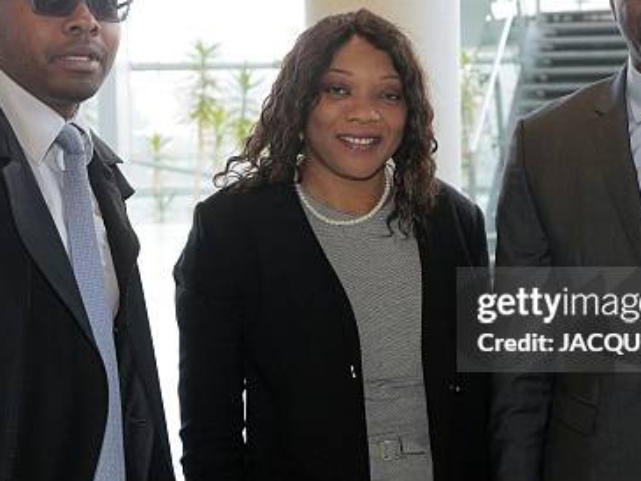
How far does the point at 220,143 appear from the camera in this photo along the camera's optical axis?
1308cm

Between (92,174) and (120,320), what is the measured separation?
0.31 m

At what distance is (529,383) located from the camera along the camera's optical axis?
7.64ft

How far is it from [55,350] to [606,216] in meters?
1.05

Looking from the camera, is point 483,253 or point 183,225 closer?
point 483,253

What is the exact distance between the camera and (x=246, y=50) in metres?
12.6

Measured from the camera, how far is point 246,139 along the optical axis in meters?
2.51

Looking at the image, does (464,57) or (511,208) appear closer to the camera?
(511,208)

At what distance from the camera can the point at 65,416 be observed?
2073 millimetres

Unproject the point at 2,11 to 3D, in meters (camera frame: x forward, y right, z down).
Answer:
(2.19, -0.59, -0.42)

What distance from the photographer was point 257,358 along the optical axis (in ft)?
7.68

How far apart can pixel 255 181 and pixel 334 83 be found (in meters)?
0.26

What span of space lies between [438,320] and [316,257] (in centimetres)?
27

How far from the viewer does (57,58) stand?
2.18 m

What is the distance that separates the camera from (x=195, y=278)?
7.59 ft

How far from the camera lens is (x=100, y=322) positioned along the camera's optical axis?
216 cm

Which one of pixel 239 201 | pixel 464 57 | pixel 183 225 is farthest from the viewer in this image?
pixel 183 225

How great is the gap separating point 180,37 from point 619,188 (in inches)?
424

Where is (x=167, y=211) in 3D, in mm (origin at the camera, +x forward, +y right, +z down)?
(14104, -1815, -346)

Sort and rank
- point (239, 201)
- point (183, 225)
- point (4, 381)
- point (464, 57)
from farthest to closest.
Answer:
point (183, 225)
point (464, 57)
point (239, 201)
point (4, 381)

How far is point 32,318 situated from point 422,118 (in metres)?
0.91

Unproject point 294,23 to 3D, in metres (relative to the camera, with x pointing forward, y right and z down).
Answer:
(12.37, -0.28, -2.28)

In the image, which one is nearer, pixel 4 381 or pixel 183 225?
pixel 4 381
